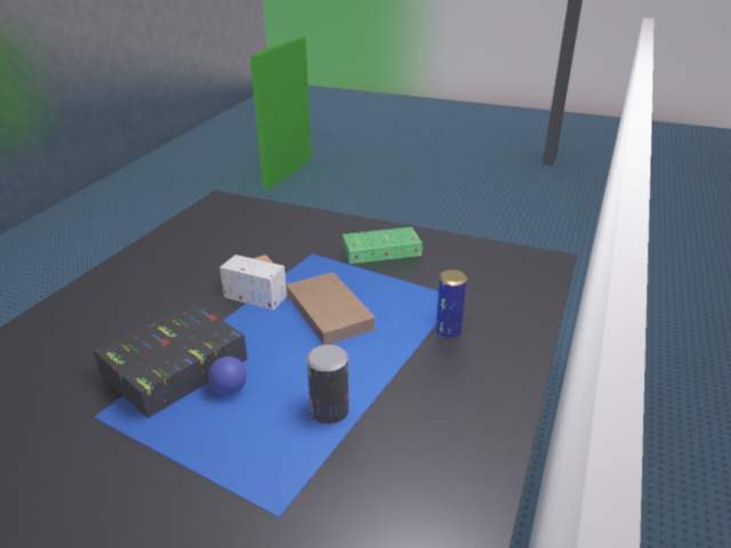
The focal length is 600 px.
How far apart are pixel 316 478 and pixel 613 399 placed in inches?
27.99

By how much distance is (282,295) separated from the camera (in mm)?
1314

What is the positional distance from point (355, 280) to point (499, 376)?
42.8 cm

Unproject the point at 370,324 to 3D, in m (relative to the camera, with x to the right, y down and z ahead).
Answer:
(0.010, 0.102, 1.211)

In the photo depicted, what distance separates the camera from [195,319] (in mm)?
1157

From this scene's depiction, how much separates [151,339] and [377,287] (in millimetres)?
504

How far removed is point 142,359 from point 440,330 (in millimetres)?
561

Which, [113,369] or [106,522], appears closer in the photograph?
[106,522]

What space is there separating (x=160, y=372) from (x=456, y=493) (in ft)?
1.72

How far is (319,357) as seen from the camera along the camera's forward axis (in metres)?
0.96

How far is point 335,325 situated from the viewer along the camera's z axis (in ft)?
3.88

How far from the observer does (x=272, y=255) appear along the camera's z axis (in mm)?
1497

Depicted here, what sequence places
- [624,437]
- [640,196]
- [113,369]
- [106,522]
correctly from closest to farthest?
[624,437], [640,196], [106,522], [113,369]

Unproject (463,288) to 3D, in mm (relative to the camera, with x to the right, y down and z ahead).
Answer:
(186, 27, 1144)

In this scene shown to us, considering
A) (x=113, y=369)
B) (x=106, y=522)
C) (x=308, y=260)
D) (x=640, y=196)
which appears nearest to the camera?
(x=640, y=196)

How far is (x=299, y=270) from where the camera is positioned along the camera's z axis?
1431 millimetres

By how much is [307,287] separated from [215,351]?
0.957 ft

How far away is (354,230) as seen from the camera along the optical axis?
161.3 centimetres

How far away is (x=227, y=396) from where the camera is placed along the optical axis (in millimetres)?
1060

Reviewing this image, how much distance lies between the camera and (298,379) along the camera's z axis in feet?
3.60

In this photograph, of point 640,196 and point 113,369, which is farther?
point 113,369

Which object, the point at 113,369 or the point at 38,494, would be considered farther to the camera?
the point at 113,369

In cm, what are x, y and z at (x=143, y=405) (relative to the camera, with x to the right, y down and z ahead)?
(-37.0, 22.0, 100.1)
